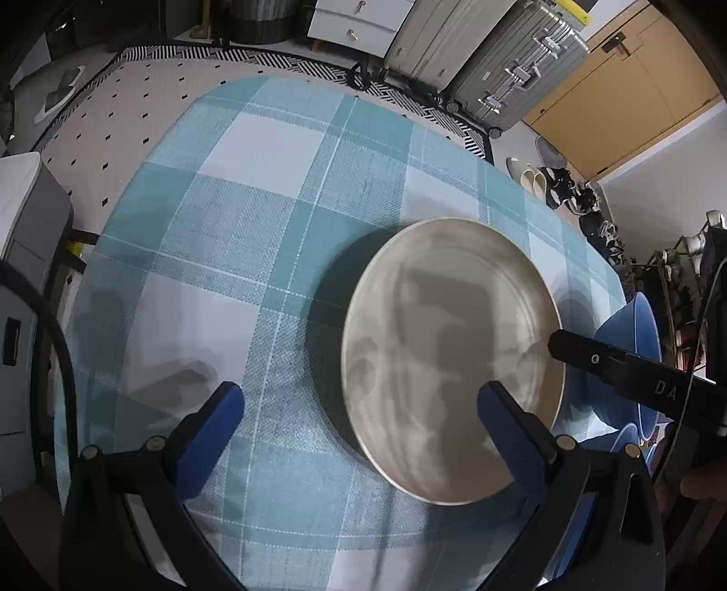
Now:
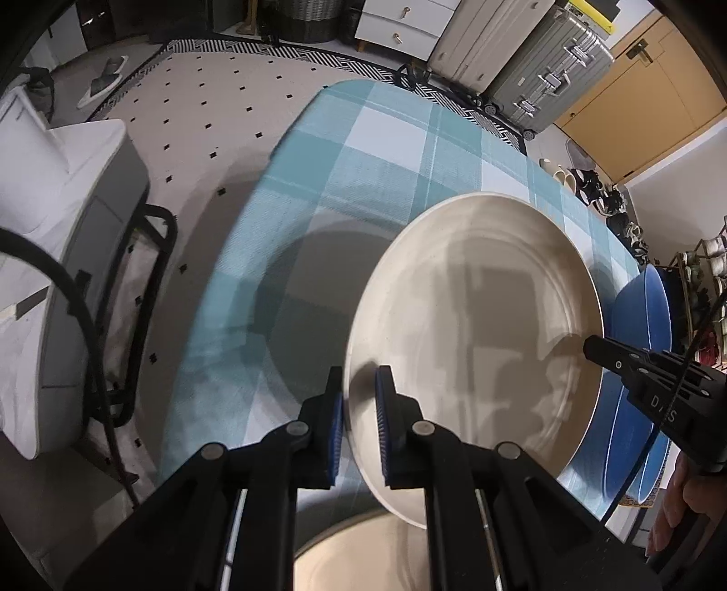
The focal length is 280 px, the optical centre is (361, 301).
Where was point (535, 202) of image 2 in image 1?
[488, 217]
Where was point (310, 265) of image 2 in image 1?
[140, 356]
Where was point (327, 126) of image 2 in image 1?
[185, 149]
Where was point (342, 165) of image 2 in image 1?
[189, 204]
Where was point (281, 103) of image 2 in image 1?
hidden
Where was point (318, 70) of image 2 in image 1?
[265, 73]
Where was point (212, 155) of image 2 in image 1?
hidden
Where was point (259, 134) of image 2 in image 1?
hidden
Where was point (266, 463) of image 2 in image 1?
on the gripper
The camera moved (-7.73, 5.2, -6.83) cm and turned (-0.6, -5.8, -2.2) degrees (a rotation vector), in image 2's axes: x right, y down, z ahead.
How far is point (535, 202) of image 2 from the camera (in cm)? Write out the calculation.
Match in image 1: (488, 217)
Lens distortion: too large to triangulate
Estimated depth ≈ 28.7 cm
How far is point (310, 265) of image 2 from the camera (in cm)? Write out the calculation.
Match in image 1: (140, 356)
Lens distortion: too large to triangulate
Estimated depth ≈ 20.2 cm
